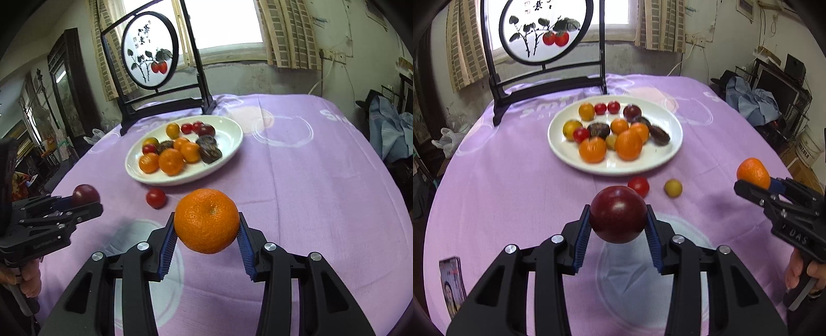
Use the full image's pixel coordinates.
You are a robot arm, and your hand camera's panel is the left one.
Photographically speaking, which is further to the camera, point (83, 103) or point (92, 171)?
point (83, 103)

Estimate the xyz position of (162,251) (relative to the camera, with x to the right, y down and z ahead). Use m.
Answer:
(-0.024, 0.040, 0.076)

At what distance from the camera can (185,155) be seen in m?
0.285

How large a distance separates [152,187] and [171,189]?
42 millimetres

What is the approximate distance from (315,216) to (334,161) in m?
0.130

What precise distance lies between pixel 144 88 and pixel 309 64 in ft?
2.816

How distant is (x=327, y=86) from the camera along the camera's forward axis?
2.358ft

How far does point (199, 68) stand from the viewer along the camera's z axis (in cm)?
39.9

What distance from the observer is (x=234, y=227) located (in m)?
0.098

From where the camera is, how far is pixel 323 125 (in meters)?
0.305

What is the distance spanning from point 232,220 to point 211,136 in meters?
0.253

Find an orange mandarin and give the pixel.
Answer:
[206, 219]

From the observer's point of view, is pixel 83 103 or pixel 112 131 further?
pixel 83 103

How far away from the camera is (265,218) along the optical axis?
193 millimetres

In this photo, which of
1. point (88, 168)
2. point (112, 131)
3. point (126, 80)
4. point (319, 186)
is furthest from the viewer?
point (126, 80)

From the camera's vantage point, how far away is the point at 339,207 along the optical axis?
0.163 metres

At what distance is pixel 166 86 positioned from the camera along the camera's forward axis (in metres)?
1.065

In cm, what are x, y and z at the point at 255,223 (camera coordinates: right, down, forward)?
(6.2, 6.1, 19.1)
